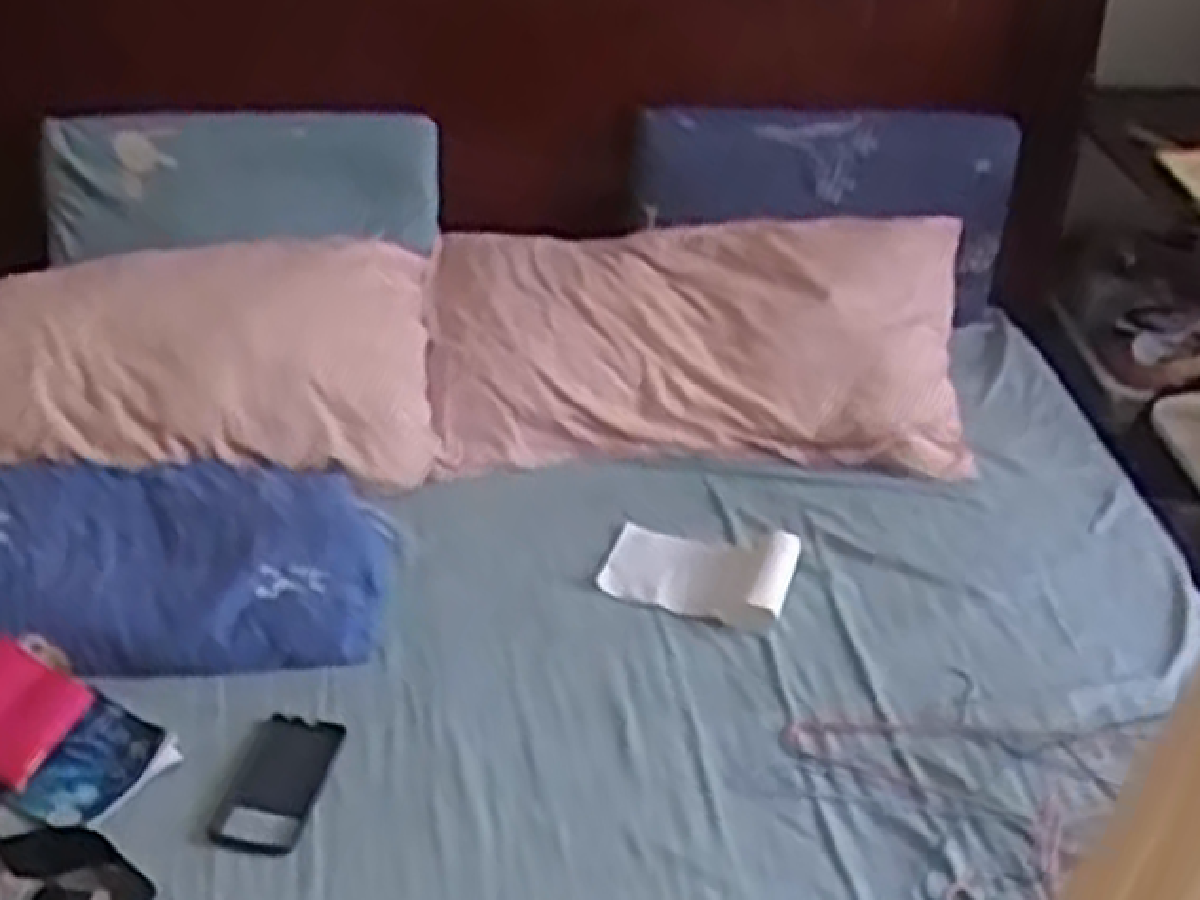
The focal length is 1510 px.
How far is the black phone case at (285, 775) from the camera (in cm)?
135.5
